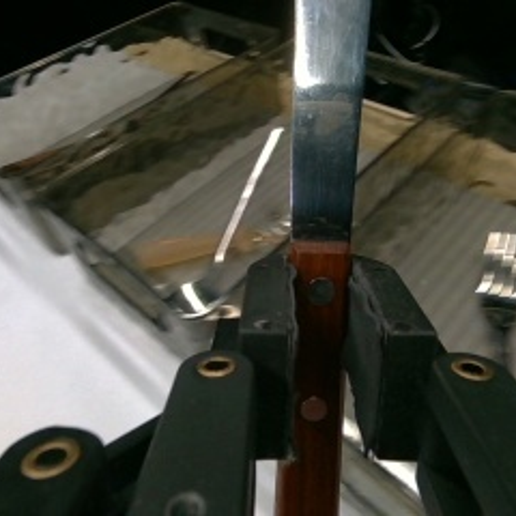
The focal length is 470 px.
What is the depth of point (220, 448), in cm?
5.3
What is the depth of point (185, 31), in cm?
50.0
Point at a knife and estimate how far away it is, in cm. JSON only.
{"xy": [332, 22], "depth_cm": 8.0}
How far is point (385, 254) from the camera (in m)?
0.298
